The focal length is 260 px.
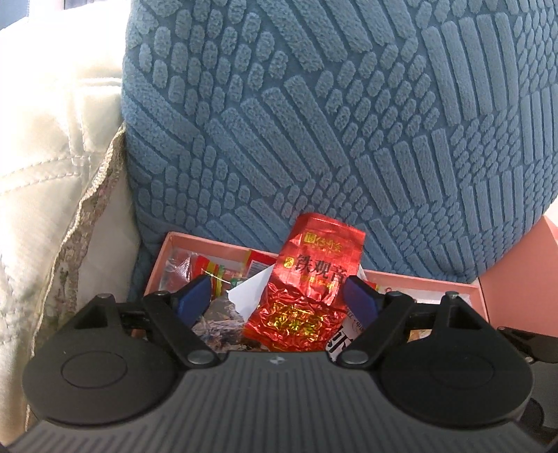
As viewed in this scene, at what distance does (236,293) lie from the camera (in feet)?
0.502

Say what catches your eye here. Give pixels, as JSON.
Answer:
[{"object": "cream quilted fabric", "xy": [49, 139]}]

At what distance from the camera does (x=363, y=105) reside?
4.27 inches

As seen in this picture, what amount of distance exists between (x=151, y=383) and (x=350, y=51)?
0.421 ft

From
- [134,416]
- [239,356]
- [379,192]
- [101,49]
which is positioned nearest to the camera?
[134,416]

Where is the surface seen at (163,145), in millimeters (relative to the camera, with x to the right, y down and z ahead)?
(-53, -35, 108)

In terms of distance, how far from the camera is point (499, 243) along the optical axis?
0.618ft

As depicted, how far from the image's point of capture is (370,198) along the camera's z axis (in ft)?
0.505

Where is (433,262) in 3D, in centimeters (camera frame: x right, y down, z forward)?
(13.7, 3.7, 20.6)

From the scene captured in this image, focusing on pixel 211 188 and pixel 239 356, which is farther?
pixel 211 188

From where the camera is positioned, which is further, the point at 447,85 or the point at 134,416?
the point at 447,85

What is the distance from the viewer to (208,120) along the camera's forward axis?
0.109m

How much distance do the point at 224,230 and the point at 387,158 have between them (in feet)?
0.343

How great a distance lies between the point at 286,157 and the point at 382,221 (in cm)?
8.2

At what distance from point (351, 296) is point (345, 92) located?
0.096 meters

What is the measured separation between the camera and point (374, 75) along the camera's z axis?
96 mm

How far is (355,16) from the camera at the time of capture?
76 millimetres

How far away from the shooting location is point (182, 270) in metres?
0.153
